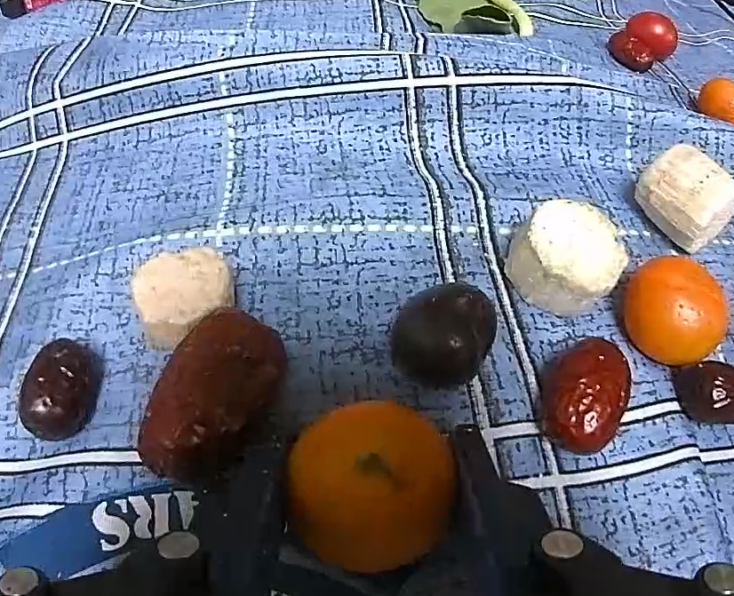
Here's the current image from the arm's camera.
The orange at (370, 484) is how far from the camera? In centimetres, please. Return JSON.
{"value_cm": 10}

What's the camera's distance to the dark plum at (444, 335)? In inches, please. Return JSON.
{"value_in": 5}

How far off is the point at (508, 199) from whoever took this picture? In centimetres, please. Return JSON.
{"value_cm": 18}

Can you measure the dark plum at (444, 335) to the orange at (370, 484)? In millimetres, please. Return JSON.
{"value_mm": 46}

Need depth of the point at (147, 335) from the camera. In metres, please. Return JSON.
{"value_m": 0.14}

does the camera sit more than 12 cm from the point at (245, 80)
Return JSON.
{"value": true}

